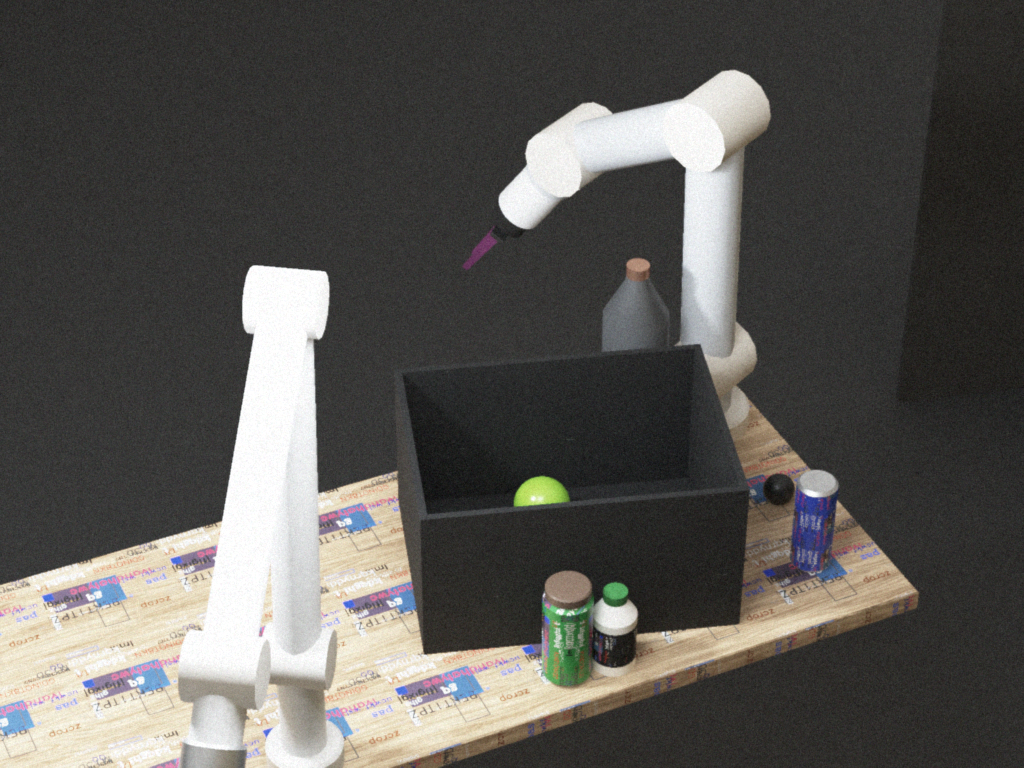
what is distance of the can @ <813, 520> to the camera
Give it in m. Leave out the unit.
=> 3.20
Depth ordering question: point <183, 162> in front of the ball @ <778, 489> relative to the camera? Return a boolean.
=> false
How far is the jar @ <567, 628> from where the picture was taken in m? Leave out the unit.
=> 3.03
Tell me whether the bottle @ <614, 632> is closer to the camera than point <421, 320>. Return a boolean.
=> true
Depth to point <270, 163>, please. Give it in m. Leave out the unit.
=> 5.45
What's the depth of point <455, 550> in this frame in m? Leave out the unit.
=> 3.04
